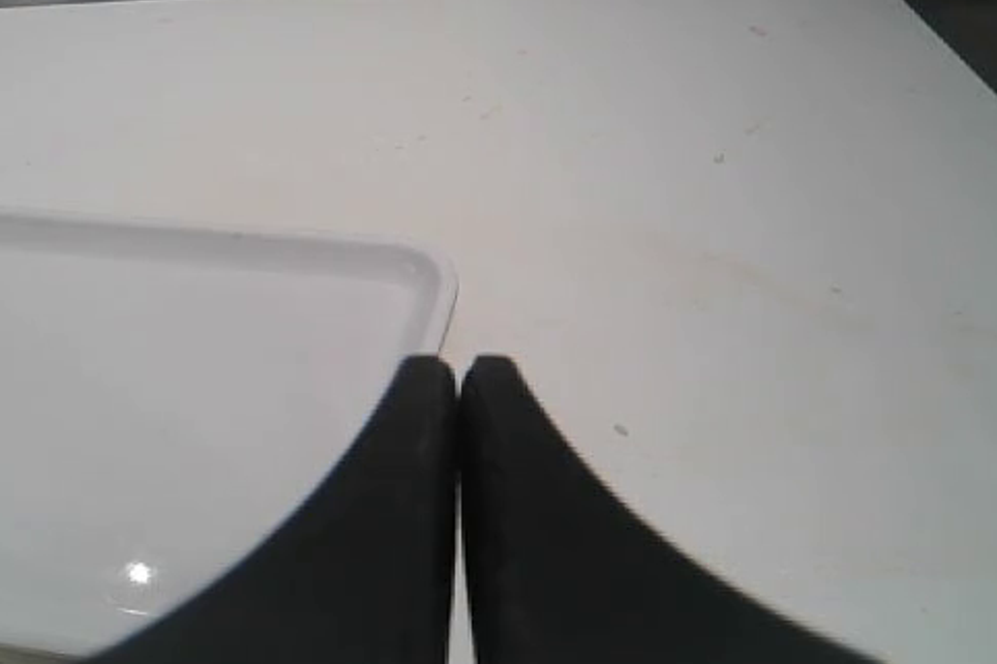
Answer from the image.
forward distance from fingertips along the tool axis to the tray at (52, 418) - 0.219 metres
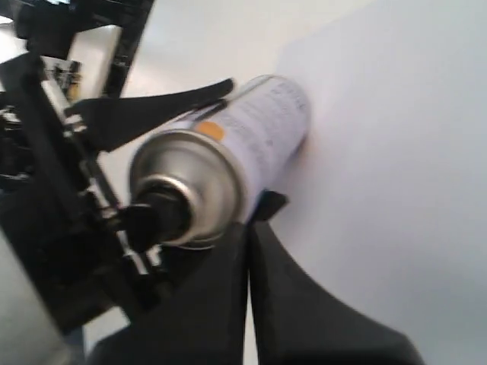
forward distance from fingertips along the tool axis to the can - 0.040 metres
